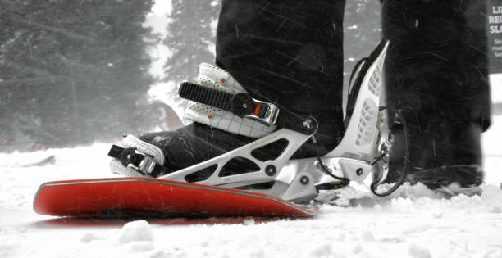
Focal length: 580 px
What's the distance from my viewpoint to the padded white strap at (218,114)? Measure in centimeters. Roughly 88.3 cm
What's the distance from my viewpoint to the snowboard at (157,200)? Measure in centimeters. Roughly 77.0 cm
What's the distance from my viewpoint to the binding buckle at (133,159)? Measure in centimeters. Roughly 85.9 cm
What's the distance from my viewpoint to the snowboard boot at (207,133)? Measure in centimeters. Roughly 89.2 cm
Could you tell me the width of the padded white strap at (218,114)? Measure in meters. Roughly 0.084 m
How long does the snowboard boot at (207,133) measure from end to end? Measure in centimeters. Roughly 32.8 cm
